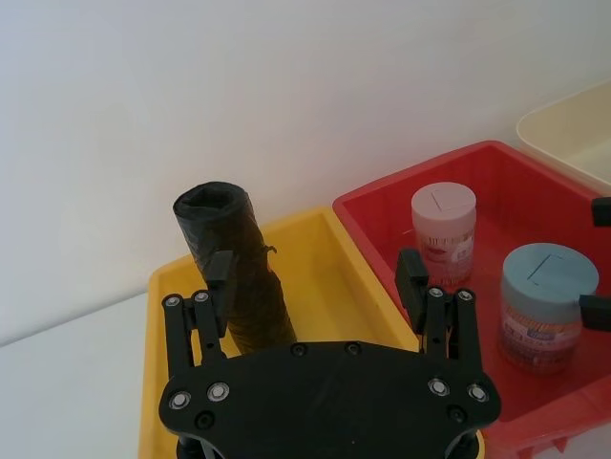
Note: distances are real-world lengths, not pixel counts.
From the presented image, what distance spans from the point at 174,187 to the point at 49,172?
10.6 centimetres

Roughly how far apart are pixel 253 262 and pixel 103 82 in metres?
0.195

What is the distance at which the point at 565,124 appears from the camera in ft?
1.446

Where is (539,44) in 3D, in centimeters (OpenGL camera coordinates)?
(26.5, 21.0, -41.9)

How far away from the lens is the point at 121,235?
15.27 inches

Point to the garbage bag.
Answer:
(241, 265)

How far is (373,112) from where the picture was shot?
1.297 ft

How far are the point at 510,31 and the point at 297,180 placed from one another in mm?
280

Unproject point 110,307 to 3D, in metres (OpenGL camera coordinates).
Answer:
(-0.232, -0.091, -0.446)

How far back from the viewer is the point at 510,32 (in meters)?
0.401

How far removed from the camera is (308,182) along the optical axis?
41.0 cm

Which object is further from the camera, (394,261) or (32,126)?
(394,261)

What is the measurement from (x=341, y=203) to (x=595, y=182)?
20.6 cm

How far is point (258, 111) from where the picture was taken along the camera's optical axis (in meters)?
0.354

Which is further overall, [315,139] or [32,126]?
[315,139]

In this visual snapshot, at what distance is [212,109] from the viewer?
339 millimetres

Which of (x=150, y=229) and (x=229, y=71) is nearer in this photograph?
(x=229, y=71)

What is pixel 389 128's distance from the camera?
41.2 centimetres
